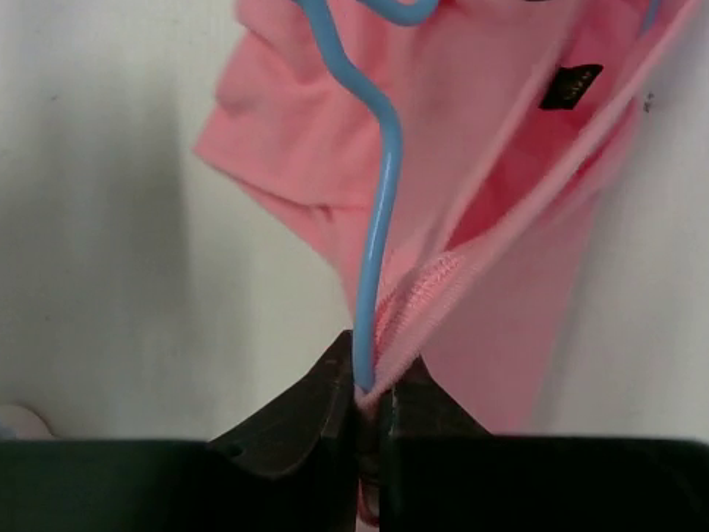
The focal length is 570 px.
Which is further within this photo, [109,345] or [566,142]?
[109,345]

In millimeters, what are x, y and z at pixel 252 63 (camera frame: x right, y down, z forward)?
(-52, -104, 304)

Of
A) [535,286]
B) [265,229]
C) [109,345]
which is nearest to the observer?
[535,286]

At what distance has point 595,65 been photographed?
0.242m

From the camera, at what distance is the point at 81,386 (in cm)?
36.9

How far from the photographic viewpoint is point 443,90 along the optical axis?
0.852 ft

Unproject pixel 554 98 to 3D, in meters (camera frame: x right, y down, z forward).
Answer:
(0.088, -0.074, 0.251)

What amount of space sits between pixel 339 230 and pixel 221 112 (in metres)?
0.092

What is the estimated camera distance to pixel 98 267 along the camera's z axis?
354 millimetres

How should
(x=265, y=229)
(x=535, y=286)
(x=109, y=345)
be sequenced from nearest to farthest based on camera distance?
(x=535, y=286) < (x=265, y=229) < (x=109, y=345)

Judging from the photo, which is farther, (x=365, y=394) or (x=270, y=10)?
(x=270, y=10)

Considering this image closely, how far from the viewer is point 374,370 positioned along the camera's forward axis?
0.374ft

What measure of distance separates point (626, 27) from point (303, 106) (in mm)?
153

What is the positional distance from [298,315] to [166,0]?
184 mm

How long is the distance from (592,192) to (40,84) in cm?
31.5

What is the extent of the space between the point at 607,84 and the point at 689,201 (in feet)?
0.215

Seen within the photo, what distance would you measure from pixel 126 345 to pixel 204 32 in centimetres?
18.4

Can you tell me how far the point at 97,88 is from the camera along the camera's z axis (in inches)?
13.40

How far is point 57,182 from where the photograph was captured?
1.167 ft

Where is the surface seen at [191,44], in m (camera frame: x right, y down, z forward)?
(-0.087, -0.119, 0.320)

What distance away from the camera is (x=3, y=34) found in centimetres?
35.6

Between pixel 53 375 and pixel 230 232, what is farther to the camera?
pixel 53 375

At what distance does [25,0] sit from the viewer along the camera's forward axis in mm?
349
